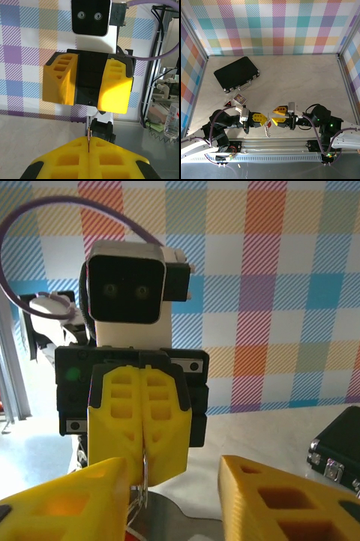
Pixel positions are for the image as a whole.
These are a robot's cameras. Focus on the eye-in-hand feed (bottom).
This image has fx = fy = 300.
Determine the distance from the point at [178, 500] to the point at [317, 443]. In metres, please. Best guess: 0.274 m.
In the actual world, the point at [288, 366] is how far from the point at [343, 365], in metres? Best guess: 0.161 m.
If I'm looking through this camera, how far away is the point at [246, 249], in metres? That's 0.667 m.
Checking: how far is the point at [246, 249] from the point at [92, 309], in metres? Close to 0.574 m.
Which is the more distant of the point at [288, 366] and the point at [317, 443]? The point at [288, 366] is further.
